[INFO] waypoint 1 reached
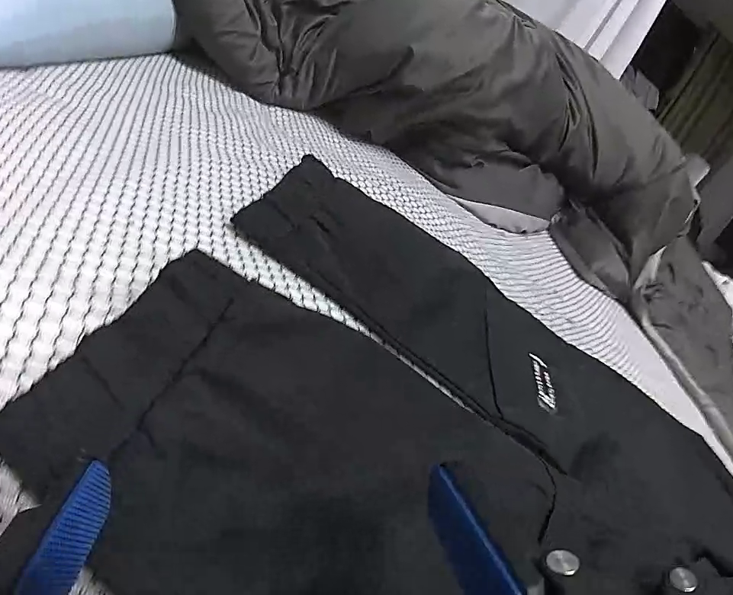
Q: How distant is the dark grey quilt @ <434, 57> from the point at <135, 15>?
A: 36.7 centimetres
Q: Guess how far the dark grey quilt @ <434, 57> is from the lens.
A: 54.7 centimetres
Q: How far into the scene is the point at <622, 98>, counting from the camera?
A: 75.4 centimetres
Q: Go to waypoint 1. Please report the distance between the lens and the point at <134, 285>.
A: 20.9 centimetres
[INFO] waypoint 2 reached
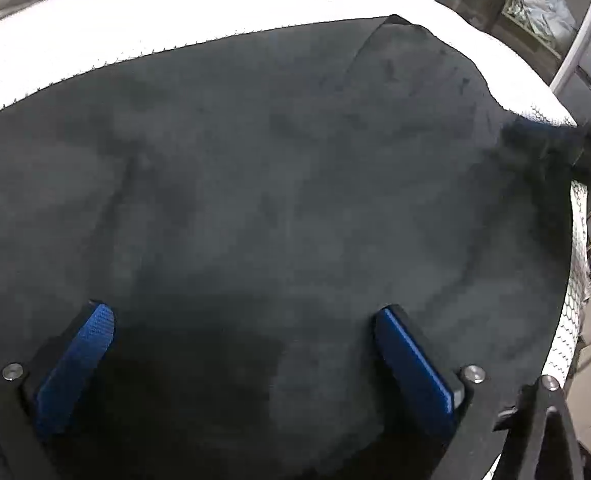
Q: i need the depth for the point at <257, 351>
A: 11.3 centimetres
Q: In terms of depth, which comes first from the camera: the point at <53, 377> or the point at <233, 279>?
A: the point at <53, 377>
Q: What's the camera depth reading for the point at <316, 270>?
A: 13.1 centimetres
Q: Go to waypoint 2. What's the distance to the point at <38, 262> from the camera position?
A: 10.1 centimetres
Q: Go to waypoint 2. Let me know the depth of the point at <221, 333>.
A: 11.3 centimetres
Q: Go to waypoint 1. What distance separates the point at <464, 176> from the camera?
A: 63.8 centimetres
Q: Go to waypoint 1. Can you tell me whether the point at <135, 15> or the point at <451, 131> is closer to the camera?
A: the point at <135, 15>
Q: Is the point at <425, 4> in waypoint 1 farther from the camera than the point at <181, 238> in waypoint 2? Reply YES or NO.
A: YES
